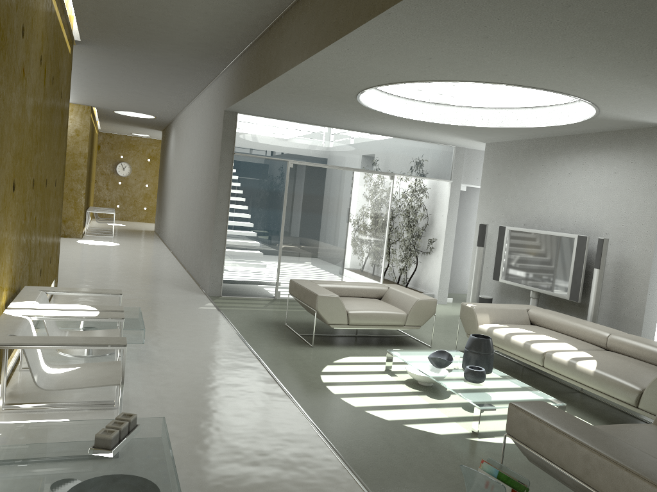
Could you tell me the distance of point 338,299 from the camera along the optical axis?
608 cm

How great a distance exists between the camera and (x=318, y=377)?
5.05 metres

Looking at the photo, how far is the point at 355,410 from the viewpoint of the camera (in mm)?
4313

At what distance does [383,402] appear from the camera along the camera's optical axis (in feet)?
15.0

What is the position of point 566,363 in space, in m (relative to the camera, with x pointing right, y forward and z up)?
(2.07, 4.93, -1.02)

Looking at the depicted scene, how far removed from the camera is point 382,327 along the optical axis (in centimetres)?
631

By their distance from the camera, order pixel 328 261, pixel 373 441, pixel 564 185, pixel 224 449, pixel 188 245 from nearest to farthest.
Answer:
pixel 224 449, pixel 373 441, pixel 564 185, pixel 328 261, pixel 188 245

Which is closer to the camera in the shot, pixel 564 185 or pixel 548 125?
pixel 548 125

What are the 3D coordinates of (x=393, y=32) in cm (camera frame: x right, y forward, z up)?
(43, 374, 140)

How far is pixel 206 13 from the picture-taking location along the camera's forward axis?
5.70 meters

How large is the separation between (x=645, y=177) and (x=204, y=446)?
5.30m

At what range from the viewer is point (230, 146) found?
8231mm

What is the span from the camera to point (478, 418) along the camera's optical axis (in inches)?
161

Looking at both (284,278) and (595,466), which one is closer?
(595,466)

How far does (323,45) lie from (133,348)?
3.23 metres

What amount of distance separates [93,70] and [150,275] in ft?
11.5

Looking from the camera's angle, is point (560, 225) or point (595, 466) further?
point (560, 225)

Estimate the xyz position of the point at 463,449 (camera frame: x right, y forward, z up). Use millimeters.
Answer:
(904, 3808, -1364)

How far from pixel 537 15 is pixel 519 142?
5129 millimetres

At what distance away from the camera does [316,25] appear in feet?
14.8

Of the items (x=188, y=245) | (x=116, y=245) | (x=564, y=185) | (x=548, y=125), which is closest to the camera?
(x=548, y=125)

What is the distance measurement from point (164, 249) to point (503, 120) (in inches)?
364

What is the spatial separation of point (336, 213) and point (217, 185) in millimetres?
1882
